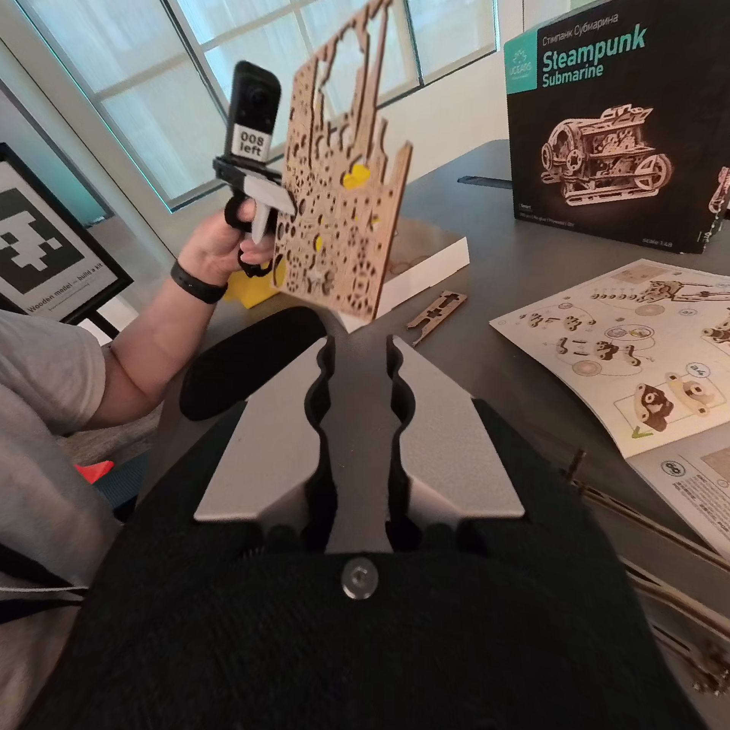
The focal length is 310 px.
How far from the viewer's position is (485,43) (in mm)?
2490

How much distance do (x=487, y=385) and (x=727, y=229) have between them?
24.8 cm

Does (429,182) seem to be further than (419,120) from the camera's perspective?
No

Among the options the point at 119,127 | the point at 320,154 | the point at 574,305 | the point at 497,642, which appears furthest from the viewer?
the point at 119,127

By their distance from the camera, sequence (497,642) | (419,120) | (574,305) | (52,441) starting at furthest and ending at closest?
1. (419,120)
2. (52,441)
3. (574,305)
4. (497,642)

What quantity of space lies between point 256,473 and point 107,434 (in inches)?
92.54

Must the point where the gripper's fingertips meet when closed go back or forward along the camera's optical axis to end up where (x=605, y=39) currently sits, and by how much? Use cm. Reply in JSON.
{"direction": "forward", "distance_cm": 7.1}

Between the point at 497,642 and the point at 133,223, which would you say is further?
the point at 133,223

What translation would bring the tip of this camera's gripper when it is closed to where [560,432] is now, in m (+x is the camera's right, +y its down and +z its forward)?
(0.122, 0.055, 0.036)

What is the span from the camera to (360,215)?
0.630 ft

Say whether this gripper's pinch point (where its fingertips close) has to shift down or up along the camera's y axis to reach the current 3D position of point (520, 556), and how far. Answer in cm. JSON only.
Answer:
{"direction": "down", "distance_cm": 4.9}

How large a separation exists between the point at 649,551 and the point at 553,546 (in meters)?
0.132

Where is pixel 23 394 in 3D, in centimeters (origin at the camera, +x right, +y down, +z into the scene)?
(-33.1, 2.8, 29.7)

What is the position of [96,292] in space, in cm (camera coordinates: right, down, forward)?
(-62.8, -16.9, 71.6)

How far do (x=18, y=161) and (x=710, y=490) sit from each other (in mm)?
1075

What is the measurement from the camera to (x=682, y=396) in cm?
16.7

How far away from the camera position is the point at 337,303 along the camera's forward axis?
211mm

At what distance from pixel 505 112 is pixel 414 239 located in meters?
3.284

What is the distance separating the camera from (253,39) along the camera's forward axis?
206.3cm

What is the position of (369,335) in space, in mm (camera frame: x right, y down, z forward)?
(5, -32, 333)

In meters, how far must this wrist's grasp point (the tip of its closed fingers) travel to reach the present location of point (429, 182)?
0.627

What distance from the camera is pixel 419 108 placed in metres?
2.497

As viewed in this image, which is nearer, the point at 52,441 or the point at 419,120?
the point at 52,441

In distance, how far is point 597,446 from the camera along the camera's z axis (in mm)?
177

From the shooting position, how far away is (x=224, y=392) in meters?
0.330

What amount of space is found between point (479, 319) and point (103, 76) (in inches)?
118.04

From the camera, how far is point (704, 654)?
10.9 centimetres
